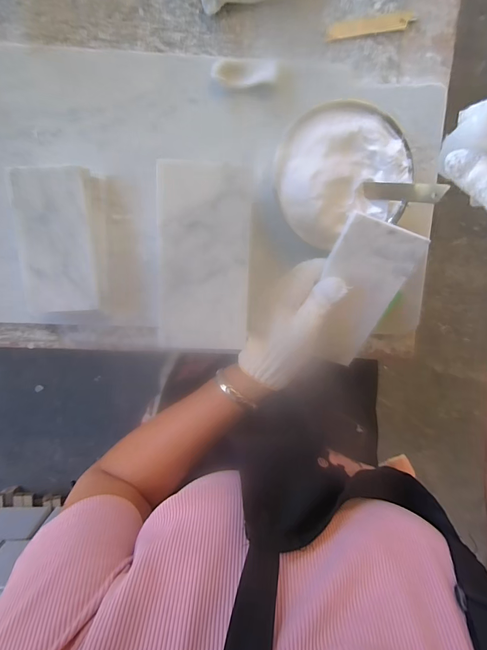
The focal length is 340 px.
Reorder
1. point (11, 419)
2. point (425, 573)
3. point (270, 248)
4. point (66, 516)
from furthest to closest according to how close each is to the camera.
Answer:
1. point (11, 419)
2. point (270, 248)
3. point (66, 516)
4. point (425, 573)

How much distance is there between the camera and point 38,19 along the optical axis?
1.221 ft

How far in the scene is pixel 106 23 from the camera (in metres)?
0.373

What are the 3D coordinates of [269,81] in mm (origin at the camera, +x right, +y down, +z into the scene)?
(28, -264, 372)

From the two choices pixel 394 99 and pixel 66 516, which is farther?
pixel 394 99

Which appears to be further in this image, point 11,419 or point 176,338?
point 11,419

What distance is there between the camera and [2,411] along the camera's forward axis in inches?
45.38

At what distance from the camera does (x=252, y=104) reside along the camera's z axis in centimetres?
37.6

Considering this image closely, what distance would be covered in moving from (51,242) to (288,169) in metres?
0.259

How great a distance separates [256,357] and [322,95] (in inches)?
11.81

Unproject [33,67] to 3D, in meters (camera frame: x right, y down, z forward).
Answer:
(-0.229, -0.281, 0.373)

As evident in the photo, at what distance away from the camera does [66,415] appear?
117.7 centimetres

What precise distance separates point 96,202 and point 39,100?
0.132 meters

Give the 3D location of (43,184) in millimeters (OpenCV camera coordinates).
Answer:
(-207, -145, 355)

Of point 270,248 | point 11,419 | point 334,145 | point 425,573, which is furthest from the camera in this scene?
point 11,419

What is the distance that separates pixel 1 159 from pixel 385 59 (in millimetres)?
447

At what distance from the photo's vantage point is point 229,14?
1.237 feet

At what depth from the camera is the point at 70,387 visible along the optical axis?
1.169 metres

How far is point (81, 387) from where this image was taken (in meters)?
1.174

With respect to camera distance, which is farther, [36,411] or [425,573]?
[36,411]

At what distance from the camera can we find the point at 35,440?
117.4 cm

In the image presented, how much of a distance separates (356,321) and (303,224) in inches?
4.60

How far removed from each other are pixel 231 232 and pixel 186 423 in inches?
7.57
